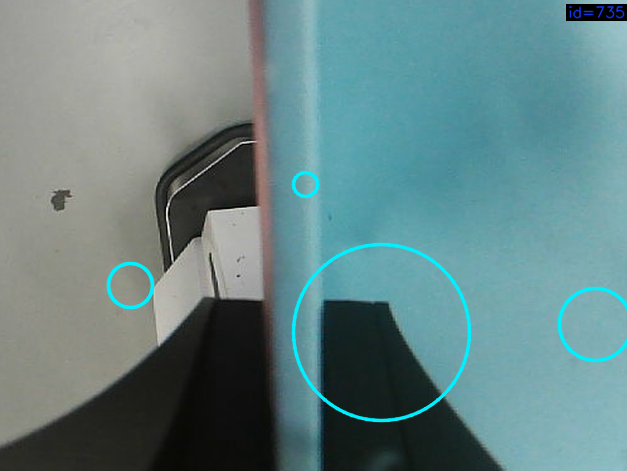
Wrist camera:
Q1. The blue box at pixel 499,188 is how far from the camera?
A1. approximately 168 mm

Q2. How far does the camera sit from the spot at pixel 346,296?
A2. approximately 168 mm

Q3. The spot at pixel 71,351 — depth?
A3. approximately 1073 mm

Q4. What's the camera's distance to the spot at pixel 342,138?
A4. approximately 162 mm

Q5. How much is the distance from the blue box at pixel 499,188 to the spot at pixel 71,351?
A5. approximately 1043 mm

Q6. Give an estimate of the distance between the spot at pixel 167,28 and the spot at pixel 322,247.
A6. approximately 850 mm

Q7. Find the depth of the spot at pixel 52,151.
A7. approximately 913 mm

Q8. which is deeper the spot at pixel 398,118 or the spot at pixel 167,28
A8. the spot at pixel 167,28

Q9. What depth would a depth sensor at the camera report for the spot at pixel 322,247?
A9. approximately 168 mm

